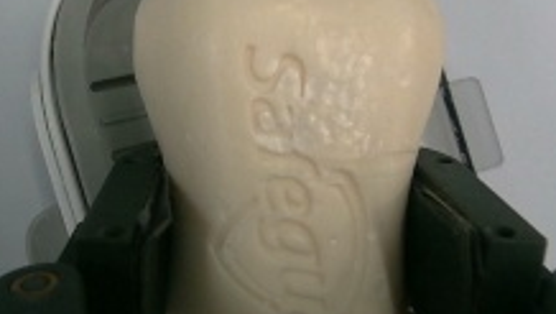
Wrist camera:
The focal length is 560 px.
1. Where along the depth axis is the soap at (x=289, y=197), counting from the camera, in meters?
0.080 m
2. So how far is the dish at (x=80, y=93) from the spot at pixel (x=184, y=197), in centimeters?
4.0 cm
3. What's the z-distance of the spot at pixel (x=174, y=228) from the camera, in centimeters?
8.6 cm
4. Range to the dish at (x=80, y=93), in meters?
0.108 m
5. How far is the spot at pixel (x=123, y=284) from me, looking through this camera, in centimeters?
7.0 cm
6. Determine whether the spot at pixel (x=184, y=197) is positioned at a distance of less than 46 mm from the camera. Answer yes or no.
no
